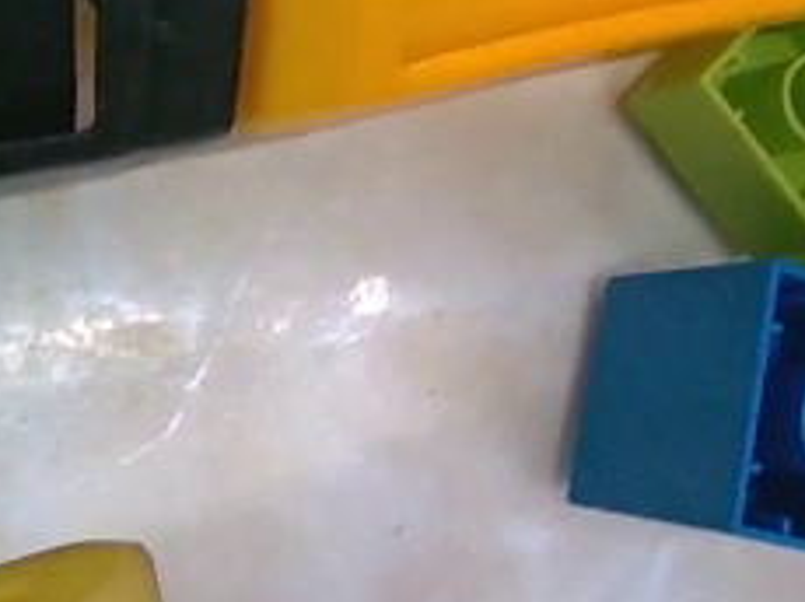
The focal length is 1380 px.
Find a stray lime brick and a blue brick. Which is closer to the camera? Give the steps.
Stray lime brick: at (785, 124), depth ≈ 19.2 cm
Blue brick: at (764, 400), depth ≈ 16.7 cm
Compare the depths: 16.7 < 19.2
Closer: blue brick
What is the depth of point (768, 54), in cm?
20.0
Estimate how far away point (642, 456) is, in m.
0.17
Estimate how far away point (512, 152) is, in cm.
19.5
